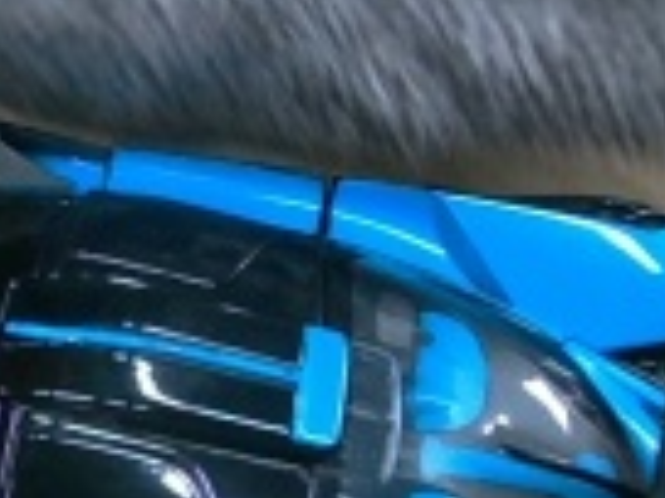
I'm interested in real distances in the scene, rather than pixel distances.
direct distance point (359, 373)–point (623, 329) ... 3 cm.
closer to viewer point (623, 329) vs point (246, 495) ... Point (246, 495).
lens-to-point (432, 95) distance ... 12 cm.
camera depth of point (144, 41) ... 12 cm.
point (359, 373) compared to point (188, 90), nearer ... Point (359, 373).
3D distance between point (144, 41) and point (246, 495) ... 5 cm.
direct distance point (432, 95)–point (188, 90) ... 3 cm.
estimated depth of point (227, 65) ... 12 cm.
